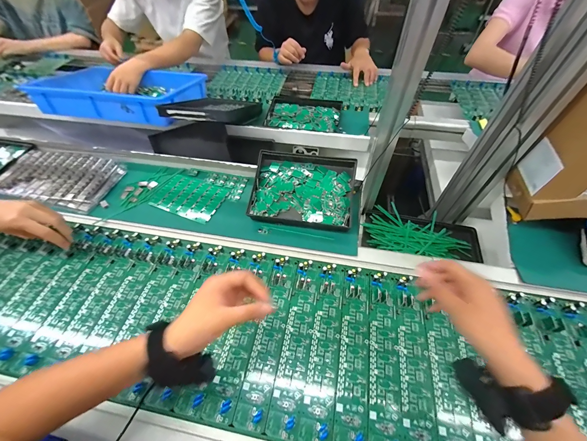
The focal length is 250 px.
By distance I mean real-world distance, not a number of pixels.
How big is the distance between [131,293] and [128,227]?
0.166 metres

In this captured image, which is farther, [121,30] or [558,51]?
[121,30]

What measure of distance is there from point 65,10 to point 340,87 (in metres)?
1.452

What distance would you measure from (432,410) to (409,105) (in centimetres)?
50.3

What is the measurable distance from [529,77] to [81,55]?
1826mm

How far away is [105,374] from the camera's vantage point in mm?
266

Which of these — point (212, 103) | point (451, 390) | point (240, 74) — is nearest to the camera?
point (451, 390)

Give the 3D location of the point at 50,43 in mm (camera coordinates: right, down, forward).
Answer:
(-1259, -916, 1307)

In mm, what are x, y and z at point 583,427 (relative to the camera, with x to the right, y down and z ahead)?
(415, 296, 361)

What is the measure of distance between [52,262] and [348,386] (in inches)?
25.32

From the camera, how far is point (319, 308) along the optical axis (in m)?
0.468

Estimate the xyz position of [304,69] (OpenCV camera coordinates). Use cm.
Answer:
(4.5, -64.6, 107.7)

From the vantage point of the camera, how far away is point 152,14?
114.8 centimetres

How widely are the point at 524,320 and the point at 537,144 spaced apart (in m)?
0.329

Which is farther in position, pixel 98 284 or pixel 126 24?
pixel 126 24

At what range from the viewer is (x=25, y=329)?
0.457 meters

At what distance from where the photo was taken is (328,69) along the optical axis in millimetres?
1057

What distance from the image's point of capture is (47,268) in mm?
533

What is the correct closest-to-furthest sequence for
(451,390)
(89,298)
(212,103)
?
(451,390) → (89,298) → (212,103)

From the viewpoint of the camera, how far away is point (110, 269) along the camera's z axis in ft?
1.733

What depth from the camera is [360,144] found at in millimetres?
746

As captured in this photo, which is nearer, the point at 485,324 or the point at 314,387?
the point at 485,324

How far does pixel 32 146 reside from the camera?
0.748 meters
